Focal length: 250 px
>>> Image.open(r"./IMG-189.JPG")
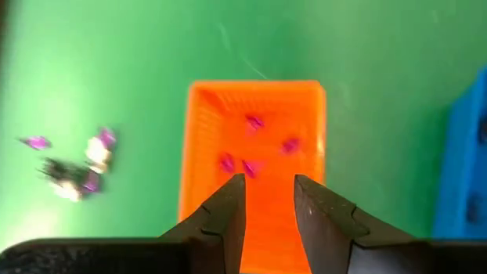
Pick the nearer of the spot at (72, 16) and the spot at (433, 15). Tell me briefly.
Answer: Pretty sure it's the spot at (433, 15).
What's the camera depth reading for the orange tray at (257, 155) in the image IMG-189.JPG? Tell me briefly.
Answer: Estimated at 25.9 centimetres.
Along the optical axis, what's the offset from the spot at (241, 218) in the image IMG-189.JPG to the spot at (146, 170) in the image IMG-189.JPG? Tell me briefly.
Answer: 20.4 centimetres.
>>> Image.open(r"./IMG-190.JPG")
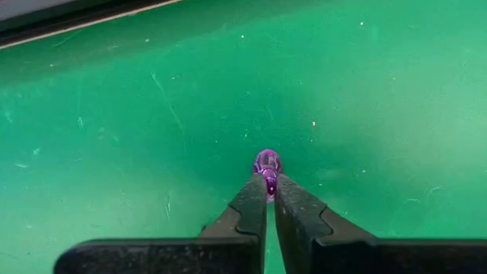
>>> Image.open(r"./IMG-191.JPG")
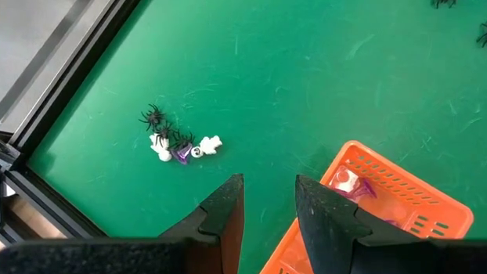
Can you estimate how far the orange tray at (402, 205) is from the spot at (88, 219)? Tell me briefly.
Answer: approx 35.3 centimetres
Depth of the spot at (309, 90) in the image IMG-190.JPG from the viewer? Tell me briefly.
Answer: 11.1 centimetres from the camera.
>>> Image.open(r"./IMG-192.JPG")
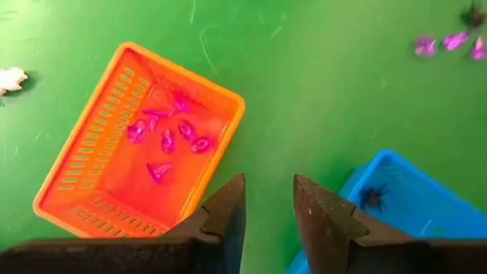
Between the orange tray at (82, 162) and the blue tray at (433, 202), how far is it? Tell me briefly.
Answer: Approximately 29.9 centimetres.
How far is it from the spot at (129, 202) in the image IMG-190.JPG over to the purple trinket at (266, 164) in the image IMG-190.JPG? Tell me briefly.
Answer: Around 6.8 centimetres, point to point.
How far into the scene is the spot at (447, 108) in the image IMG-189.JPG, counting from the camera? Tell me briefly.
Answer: It's roughly 23.3 centimetres from the lens.
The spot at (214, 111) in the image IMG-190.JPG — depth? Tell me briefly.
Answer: It's about 11.4 centimetres away.
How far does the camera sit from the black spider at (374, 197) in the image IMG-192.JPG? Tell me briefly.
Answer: Roughly 24.1 centimetres.
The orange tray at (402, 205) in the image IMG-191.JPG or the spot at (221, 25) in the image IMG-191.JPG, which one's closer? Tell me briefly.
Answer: The orange tray at (402, 205) in the image IMG-191.JPG is closest.
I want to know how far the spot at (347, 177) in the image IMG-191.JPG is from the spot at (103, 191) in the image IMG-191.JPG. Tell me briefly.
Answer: Close to 28.3 centimetres.
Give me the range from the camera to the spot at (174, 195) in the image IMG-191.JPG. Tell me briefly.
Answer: Its depth is about 29.3 centimetres.
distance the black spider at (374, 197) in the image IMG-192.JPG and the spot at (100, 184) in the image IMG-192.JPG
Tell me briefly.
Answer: approx 26.6 centimetres
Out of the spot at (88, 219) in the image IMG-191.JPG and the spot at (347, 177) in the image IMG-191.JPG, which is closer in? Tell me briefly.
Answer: The spot at (347, 177) in the image IMG-191.JPG is in front.
